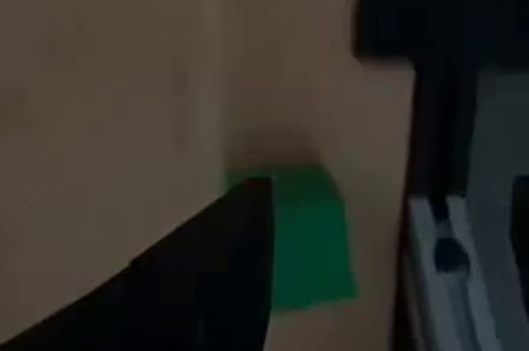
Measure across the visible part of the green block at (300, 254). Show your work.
Physical size ≈ 4.0 cm
Edges: (280, 168), (312, 306)
Apparent size = √((312 − 280)² + (306 − 168)²) = 142 px
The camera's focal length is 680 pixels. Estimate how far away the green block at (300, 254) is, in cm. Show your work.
Distance = focal length × physical size / apparent size = 680 × 4.0 / 142 = 19.2 cm
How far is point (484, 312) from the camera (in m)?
0.196
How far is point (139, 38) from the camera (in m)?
0.182
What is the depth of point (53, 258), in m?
0.190
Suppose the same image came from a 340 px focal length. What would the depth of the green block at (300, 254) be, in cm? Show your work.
Distance = focal length × physical size / apparent size = 340 × 4.0 / 142 = 9.6 cm
